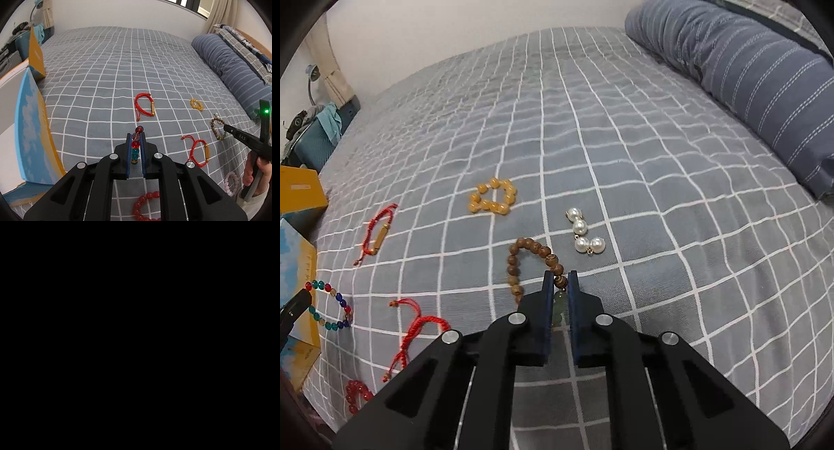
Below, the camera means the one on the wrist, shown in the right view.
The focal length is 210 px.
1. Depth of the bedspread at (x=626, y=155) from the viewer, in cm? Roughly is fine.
About 22 centimetres
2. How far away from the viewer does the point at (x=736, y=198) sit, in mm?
About 162 millimetres
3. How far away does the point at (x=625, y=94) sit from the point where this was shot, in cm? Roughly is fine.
About 32 centimetres
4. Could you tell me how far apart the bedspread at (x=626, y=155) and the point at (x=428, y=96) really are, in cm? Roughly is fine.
About 70 centimetres
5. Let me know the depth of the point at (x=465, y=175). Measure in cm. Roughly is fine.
About 23 centimetres
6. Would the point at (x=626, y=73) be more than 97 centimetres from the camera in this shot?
No
